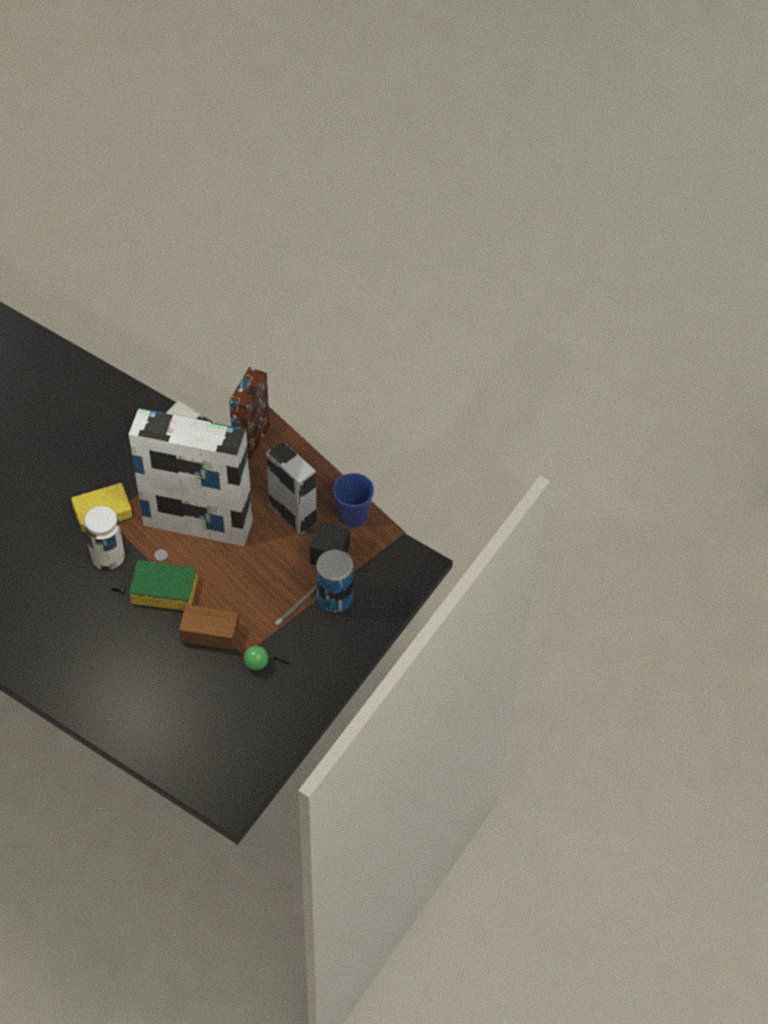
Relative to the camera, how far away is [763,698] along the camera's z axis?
14.536 feet

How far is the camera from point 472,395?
16.107ft

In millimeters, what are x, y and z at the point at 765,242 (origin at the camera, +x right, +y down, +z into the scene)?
(1061, -750, 5223)

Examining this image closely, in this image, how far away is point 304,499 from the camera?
349.5cm

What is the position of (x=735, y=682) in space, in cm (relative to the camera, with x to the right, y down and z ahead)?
(83.4, 40.4, 445.3)

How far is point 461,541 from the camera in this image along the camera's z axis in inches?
183.39

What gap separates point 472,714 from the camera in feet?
11.730

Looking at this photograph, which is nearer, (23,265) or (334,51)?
(23,265)

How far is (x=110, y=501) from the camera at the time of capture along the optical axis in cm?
357.5

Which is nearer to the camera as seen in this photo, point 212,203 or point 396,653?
point 396,653

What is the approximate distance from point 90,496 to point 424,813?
88.8cm

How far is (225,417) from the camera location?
191.14 inches

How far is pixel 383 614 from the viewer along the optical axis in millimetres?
3493

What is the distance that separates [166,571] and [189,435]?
0.292 m

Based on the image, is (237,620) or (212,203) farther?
(212,203)

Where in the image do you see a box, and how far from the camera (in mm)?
(251, 407), 3563 mm

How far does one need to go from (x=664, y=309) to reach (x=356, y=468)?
0.987 metres

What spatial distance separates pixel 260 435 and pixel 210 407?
1.211 m
